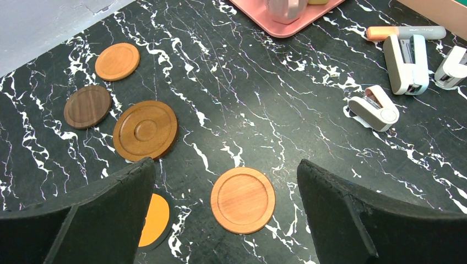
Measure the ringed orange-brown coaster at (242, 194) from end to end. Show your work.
Physical span ≈ 8.8 cm
Edge pixels: (243, 167), (243, 233)
Apparent span = 233 - 167 = 66 px
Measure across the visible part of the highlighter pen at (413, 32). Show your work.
Physical span ≈ 12.0 cm
Edge pixels: (367, 33), (445, 32)
Apparent span = √((445 - 367)² + (33 - 32)²) = 78 px
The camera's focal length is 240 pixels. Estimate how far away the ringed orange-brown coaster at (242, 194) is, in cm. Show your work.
Depth = focal length × physical span / apparent span = 240 × 8.8 / 66 = 32.0 cm
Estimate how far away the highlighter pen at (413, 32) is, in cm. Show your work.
Depth = focal length × physical span / apparent span = 240 × 12.0 / 78 = 36.9 cm
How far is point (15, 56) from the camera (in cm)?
49.9
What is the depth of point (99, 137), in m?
0.404
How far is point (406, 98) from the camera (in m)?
0.360
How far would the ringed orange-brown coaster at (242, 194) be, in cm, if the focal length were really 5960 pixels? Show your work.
Depth = focal length × physical span / apparent span = 5960 × 8.8 / 66 = 794.7 cm
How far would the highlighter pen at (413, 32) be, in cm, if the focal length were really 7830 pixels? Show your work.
Depth = focal length × physical span / apparent span = 7830 × 12.0 / 78 = 1204.6 cm
